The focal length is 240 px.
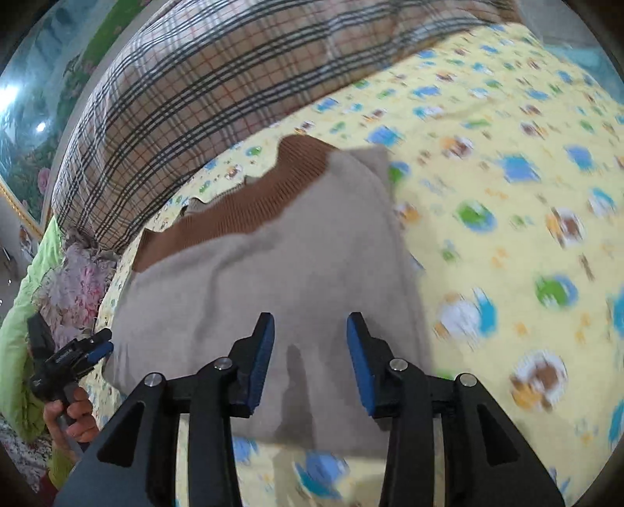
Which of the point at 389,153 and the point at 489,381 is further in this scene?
the point at 389,153

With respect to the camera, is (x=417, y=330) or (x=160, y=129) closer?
(x=417, y=330)

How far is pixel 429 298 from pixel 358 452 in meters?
0.09

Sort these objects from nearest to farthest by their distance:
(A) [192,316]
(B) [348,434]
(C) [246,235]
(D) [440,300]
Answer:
(B) [348,434]
(D) [440,300]
(A) [192,316]
(C) [246,235]

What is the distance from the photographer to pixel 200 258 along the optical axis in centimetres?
24.9

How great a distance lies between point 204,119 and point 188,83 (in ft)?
0.27

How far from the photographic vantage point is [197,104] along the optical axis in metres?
0.34

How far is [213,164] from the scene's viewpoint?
0.40 meters

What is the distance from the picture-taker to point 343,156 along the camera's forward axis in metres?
0.21

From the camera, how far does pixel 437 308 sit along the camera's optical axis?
0.12 metres

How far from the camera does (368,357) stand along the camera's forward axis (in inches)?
3.28

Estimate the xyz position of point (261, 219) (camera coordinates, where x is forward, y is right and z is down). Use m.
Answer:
(0.243, -0.049, -0.040)

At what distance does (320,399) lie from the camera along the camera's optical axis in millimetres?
119

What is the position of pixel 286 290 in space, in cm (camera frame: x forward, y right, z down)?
(17.0, -1.6, 2.3)

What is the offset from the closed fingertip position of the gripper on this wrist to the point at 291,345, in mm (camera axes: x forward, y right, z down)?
(16, -13, 18)

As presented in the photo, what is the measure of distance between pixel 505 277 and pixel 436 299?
0.146 ft

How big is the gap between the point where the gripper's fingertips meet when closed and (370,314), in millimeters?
33

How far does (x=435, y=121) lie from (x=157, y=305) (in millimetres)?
381

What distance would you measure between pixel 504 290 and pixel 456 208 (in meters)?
0.07

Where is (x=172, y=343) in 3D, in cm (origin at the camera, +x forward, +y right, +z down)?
(20.4, -13.8, 8.5)

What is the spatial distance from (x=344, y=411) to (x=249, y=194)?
9.99 inches

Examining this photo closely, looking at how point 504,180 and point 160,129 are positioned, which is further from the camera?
point 160,129

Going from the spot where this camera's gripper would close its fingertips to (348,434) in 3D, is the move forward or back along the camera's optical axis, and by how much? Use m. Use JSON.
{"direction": "back", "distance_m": 0.030}

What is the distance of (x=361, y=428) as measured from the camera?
98mm

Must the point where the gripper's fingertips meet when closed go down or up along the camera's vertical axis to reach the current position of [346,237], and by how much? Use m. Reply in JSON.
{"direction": "up", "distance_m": 0.051}

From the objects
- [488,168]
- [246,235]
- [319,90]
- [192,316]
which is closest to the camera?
[488,168]

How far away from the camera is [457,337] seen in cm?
10.3
